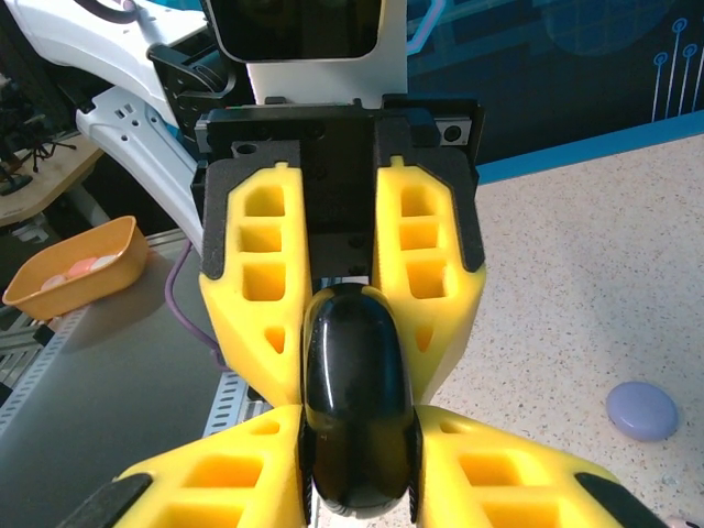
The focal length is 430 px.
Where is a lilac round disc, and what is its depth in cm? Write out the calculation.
Position in the image: (641, 411)
Endpoints: (642, 382), (642, 441)
Span in the image = 441 - 382 = 59 px
Real span ≈ 4.9 cm
Depth = focal length × real span / span in the image = 430 × 4.9 / 59 = 35.7 cm
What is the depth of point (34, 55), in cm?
34.4
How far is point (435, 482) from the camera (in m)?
0.06
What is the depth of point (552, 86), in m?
0.65
